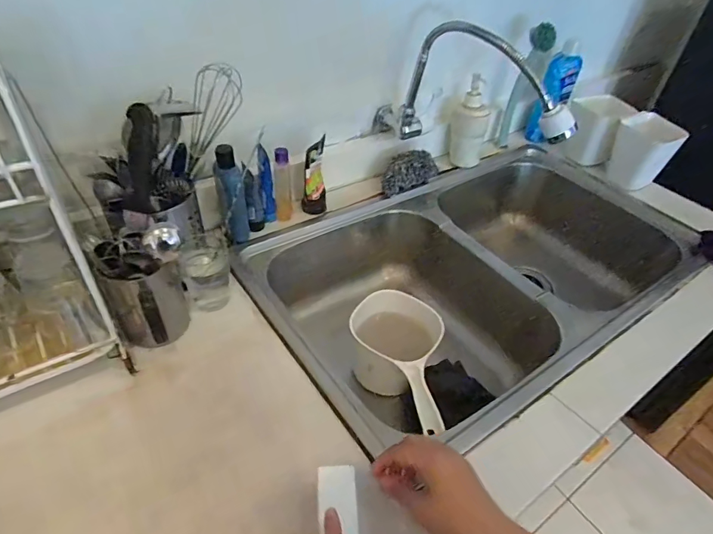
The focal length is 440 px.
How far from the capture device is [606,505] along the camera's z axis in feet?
4.73

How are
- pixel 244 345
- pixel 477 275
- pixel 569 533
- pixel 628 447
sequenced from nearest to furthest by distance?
pixel 244 345 → pixel 477 275 → pixel 569 533 → pixel 628 447

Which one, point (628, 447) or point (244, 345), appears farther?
point (628, 447)

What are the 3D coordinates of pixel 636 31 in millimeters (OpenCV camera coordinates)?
(785, -658, 1245)

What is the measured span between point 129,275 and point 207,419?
184mm

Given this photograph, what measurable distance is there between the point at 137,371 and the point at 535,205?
0.88 m

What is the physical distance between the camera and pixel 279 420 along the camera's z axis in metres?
0.51

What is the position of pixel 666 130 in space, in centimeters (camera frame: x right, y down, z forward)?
(61.9, -27.2, 87.7)

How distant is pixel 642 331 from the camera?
0.89 meters

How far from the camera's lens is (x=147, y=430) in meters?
0.49

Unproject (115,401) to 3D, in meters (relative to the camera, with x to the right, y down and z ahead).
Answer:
(-0.283, 0.159, 0.519)

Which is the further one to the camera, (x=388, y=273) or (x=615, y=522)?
(x=615, y=522)

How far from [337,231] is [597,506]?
53.76 inches

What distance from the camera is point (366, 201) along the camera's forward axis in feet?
2.82

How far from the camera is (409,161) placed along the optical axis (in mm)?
847

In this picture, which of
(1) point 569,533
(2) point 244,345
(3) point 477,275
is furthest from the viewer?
(1) point 569,533

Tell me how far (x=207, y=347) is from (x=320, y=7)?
26.22 inches

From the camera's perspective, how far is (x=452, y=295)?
83.5 cm

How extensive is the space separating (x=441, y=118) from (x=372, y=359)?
1.786ft

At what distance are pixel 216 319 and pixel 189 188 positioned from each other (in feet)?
0.59

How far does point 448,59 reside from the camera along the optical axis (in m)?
0.85

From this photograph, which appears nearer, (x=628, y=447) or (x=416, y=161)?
(x=416, y=161)

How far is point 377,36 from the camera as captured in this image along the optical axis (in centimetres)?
82.6
